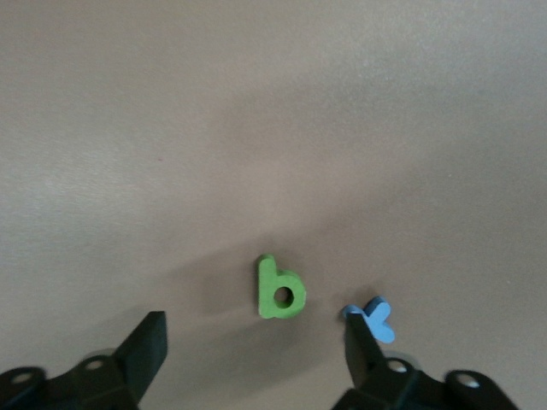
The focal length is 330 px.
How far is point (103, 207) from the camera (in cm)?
16.1
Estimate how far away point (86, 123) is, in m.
0.154
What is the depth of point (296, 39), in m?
0.155
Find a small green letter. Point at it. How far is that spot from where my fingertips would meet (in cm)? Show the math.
Where the fingertips would meet: at (255, 333), depth ≈ 16.4 cm
Small green letter: at (272, 279), depth ≈ 16.6 cm
Ahead = object depth - fingertip depth = 16.6 - 16.4 = 0.2 cm
Right of the fingertips ≈ 0.8 cm
Down from the fingertips ≈ -2.7 cm
Straight-line distance = sqrt(ahead^2 + right^2 + down^2) = sqrt(0.2^2 + 0.8^2 + (-2.7)^2) = 2.8 cm
